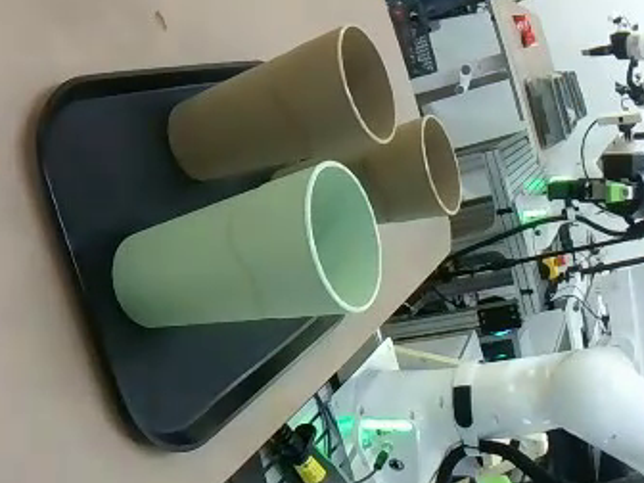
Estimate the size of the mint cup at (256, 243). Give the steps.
True size ≈ 16.8 cm
Opposite edges: (115, 257), (376, 233)
Size in the image = √((376 - 115)² + (257 - 233)²) = 262 px
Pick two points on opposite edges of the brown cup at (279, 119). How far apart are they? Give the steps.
True size ≈ 16.9 cm
Opposite edges: (177, 160), (387, 76)
Size in the image = √((387 - 177)² + (160 - 76)²) = 226 px
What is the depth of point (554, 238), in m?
2.49
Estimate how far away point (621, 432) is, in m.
0.78
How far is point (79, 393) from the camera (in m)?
0.40
